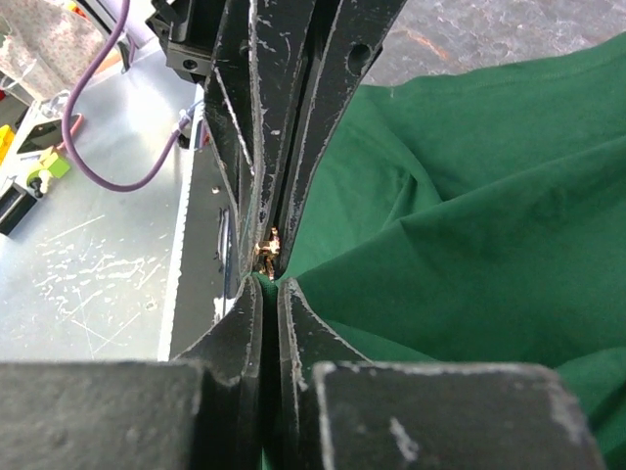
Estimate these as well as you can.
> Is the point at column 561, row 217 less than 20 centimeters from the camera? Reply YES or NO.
NO
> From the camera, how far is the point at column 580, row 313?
24.8 centimeters
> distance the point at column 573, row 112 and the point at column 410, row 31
19.7 centimeters
